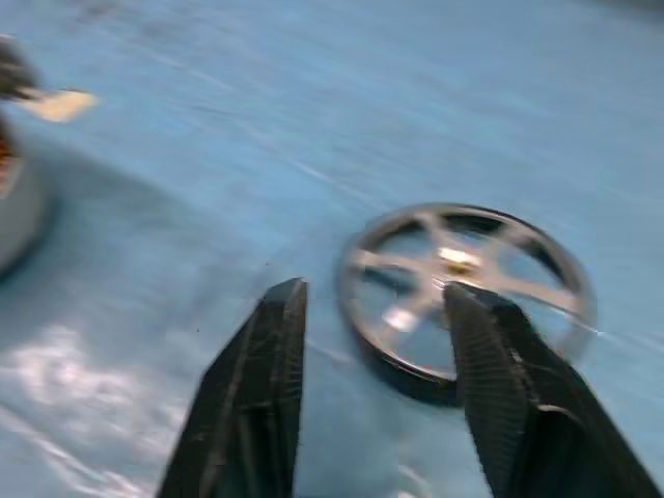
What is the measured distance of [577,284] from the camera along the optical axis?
6.97 inches

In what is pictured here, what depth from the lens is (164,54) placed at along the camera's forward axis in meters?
0.239

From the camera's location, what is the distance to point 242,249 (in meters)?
0.179

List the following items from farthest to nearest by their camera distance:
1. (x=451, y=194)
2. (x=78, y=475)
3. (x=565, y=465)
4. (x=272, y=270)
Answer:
(x=451, y=194)
(x=272, y=270)
(x=78, y=475)
(x=565, y=465)

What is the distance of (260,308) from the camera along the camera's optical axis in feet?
0.263

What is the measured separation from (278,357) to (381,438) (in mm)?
93

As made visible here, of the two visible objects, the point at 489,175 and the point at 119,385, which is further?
the point at 489,175

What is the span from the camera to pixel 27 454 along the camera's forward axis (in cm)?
13.3

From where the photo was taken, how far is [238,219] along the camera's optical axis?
18.7cm

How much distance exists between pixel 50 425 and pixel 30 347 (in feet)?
0.108

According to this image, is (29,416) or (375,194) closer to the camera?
(29,416)

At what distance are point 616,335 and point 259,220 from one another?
160 millimetres

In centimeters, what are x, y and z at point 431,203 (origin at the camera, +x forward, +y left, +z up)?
(19.4, -4.9, 2.2)

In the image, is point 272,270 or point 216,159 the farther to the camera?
point 216,159

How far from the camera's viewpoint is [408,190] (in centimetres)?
20.0

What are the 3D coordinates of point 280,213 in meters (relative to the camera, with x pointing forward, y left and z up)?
(0.190, 0.022, 0.017)

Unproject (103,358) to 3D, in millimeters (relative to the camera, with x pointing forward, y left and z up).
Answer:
(152, 85, -41)

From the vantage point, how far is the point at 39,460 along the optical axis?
0.133 metres

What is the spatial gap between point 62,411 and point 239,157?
5.14 inches

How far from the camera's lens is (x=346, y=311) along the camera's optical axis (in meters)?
0.165

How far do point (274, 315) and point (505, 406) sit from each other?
43 millimetres

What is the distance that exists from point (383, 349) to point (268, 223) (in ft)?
0.251

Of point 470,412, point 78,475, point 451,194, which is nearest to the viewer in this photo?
point 470,412
